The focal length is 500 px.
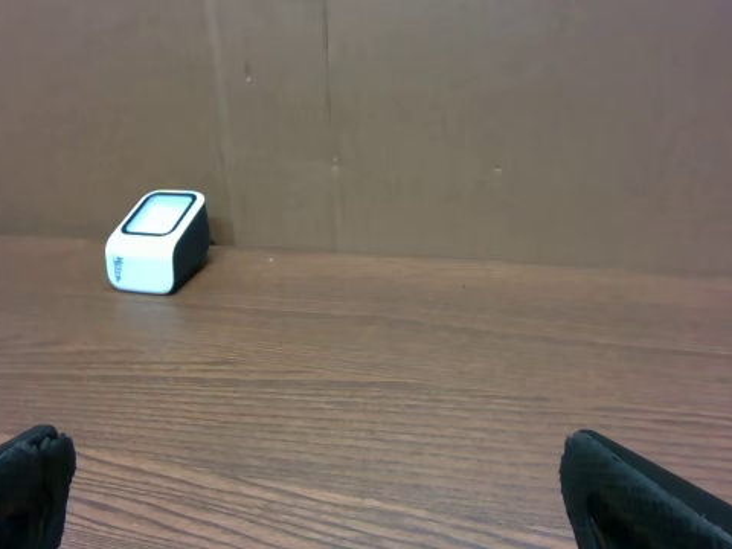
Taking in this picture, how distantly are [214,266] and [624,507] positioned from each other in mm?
593

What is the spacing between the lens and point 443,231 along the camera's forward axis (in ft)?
2.040

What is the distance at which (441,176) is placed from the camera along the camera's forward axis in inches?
23.37

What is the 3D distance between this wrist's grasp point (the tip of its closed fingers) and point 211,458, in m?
0.274

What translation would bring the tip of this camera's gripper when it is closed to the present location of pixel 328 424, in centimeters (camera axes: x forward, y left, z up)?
(27.1, 2.0, -7.7)

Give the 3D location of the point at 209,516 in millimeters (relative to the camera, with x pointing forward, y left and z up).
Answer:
(292, 95, -147)

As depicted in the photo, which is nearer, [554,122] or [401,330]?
[401,330]

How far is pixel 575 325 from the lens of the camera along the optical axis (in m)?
0.488

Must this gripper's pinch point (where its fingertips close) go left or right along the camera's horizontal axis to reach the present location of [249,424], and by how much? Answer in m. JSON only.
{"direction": "left", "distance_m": 0.079}

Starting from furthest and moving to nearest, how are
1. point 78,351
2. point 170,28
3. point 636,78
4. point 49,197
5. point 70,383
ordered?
point 49,197
point 170,28
point 636,78
point 78,351
point 70,383

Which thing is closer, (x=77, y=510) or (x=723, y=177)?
(x=77, y=510)

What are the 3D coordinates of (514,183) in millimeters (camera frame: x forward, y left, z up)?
(581, -169, 104)

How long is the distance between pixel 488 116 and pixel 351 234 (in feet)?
0.710

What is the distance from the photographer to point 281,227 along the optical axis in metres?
0.662

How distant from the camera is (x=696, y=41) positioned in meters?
0.494

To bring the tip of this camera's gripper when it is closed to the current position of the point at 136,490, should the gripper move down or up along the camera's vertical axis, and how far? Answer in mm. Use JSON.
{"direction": "down", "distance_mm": 106}

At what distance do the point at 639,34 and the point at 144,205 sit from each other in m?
0.567

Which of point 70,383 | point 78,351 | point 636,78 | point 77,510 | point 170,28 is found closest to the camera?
point 77,510

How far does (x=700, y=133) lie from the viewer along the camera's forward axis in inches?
20.72

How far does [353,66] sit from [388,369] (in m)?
0.346

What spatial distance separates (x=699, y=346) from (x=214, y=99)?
57.9 cm

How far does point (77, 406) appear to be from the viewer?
1.243 feet

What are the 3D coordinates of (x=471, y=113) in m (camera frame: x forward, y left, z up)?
(0.557, -0.116, 0.178)

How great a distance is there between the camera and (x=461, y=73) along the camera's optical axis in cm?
54.3

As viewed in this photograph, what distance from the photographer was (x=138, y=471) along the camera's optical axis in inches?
12.65

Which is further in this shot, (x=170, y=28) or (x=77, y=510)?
(x=170, y=28)

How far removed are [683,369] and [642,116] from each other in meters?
0.263
